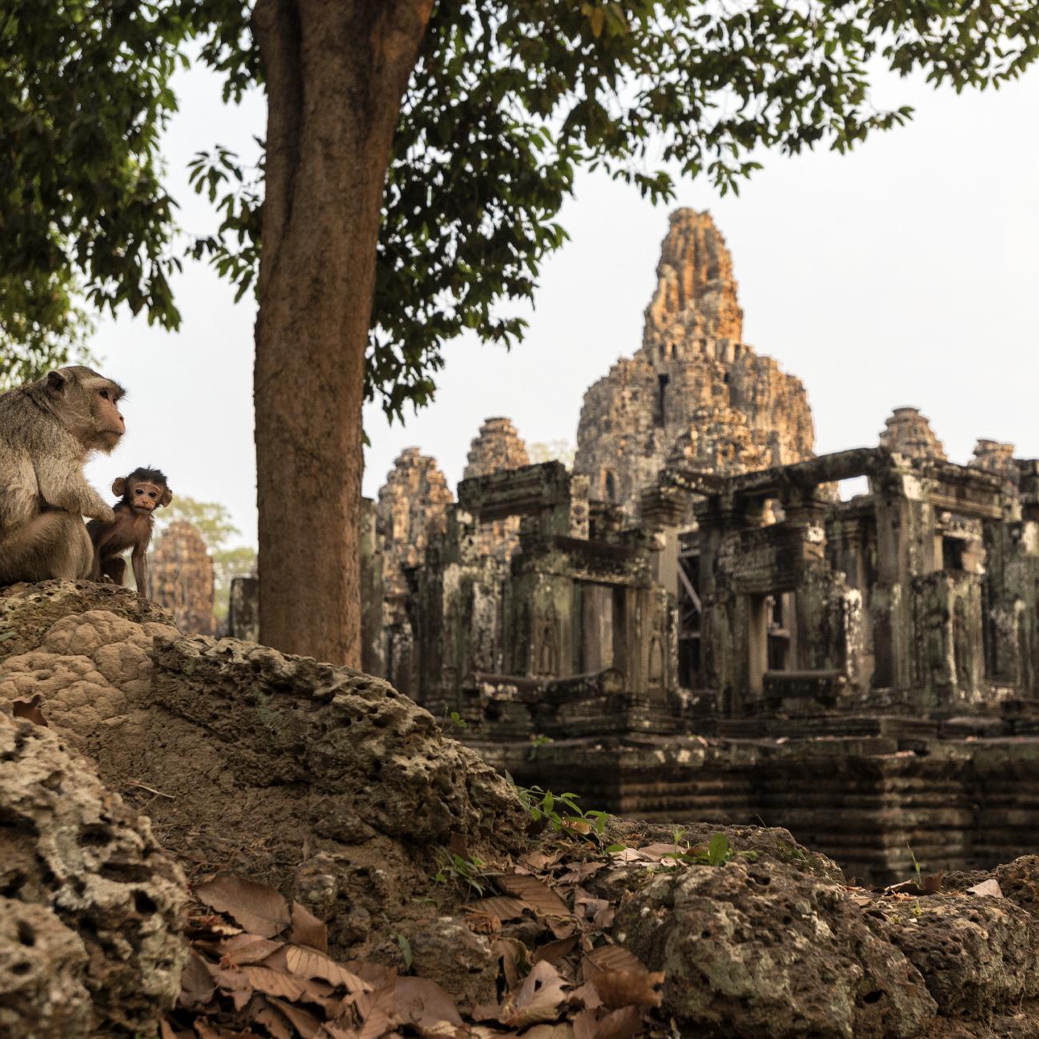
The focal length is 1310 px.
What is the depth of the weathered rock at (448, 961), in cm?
241.2
